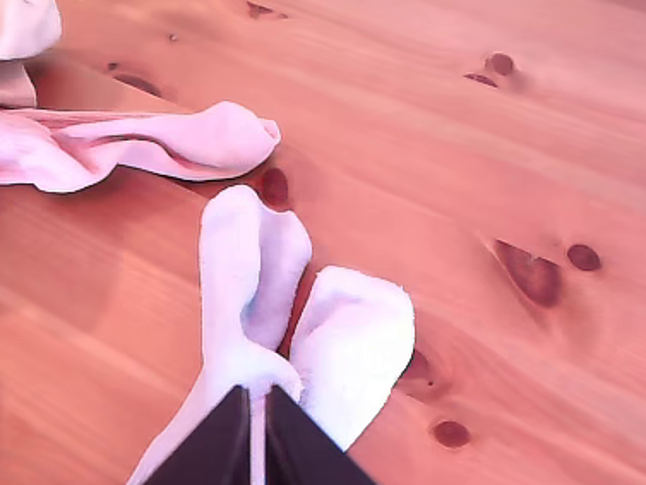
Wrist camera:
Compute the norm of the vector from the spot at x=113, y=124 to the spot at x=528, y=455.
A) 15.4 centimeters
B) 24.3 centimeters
B
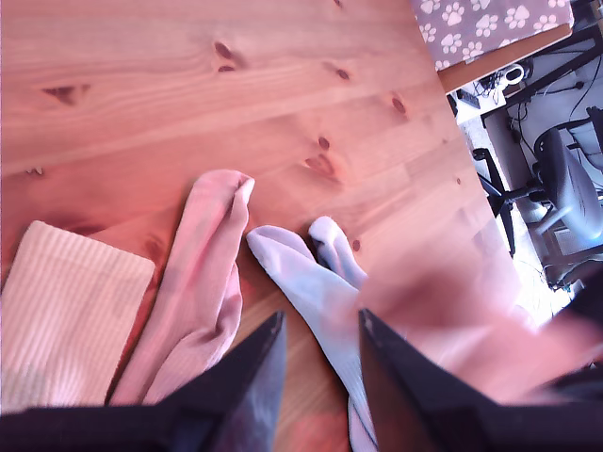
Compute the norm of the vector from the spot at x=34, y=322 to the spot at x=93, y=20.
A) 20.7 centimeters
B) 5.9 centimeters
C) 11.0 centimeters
A
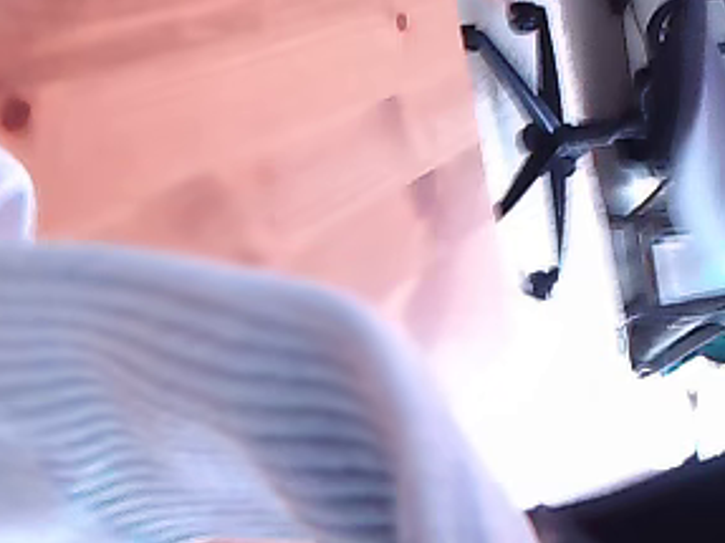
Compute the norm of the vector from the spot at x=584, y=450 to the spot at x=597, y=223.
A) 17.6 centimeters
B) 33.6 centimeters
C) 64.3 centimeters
C
